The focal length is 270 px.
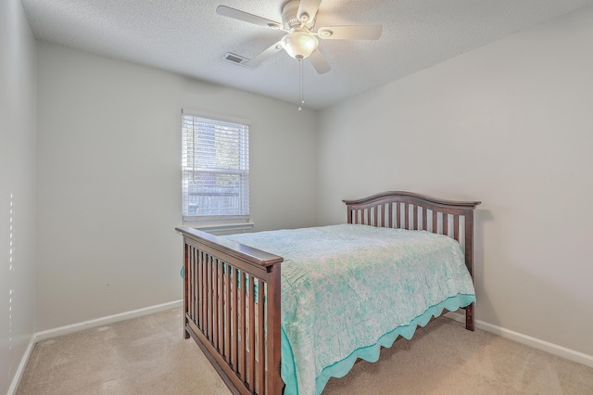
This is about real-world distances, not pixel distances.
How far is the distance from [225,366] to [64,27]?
8.81 ft

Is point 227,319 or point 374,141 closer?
point 227,319

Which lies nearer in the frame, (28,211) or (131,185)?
(28,211)

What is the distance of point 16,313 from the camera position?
1.70 metres

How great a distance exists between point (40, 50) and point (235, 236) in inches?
87.4

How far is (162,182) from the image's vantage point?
9.28ft

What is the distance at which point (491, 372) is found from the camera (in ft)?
5.85

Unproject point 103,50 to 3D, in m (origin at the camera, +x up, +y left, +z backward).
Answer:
(1.29, 1.69, -2.41)

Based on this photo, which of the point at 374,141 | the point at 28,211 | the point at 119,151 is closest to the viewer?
the point at 28,211

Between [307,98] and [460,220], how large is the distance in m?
2.32

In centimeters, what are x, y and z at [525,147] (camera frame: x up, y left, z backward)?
(39, -179, -215)

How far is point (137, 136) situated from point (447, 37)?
114 inches

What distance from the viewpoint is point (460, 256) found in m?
2.27

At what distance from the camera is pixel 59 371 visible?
5.95 ft

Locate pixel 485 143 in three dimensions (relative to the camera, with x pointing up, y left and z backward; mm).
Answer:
(468, -1630, -2375)

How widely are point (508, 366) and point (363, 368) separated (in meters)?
0.98

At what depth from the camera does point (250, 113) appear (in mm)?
3432

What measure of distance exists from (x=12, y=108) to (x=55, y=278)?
1.41m

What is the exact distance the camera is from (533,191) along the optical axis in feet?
6.93

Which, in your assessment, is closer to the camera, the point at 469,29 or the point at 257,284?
the point at 257,284

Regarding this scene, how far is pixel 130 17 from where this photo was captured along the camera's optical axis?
197 centimetres

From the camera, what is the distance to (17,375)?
65.9 inches

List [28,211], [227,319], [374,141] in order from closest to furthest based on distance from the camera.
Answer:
[227,319] < [28,211] < [374,141]
